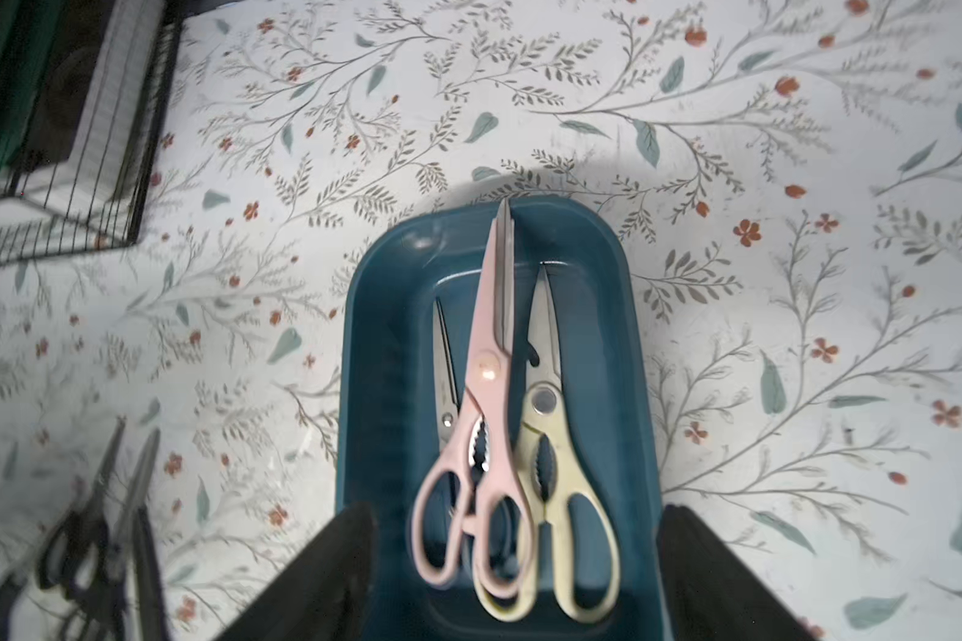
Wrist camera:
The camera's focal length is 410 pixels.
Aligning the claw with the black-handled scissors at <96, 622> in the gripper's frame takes 32 cm left and 25 cm down.
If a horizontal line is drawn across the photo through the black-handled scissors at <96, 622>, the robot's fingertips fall above it.
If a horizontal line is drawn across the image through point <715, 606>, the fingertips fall above it.
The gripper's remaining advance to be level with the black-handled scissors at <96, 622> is 11 cm.
